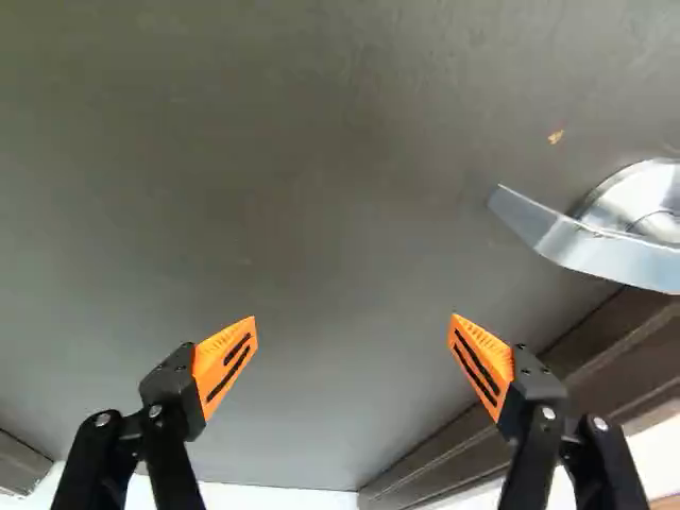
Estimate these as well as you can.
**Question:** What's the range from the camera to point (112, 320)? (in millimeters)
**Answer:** 266 mm from the camera.

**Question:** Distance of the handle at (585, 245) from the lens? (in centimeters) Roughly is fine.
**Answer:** The camera is 12 cm from the handle at (585, 245).

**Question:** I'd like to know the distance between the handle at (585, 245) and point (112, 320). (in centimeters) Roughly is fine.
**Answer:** It comes to 40 cm.

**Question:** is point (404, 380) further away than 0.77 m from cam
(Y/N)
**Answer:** N.

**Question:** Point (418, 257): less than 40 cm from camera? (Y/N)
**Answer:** Y.

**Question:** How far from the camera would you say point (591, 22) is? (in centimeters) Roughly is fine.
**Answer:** About 12 cm from the camera.

